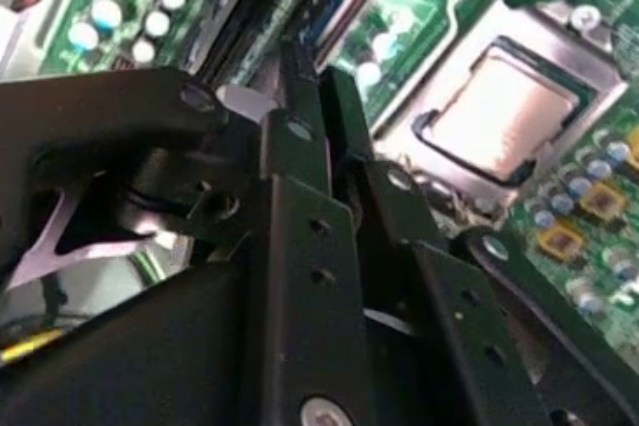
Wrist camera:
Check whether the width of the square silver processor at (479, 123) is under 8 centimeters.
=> yes
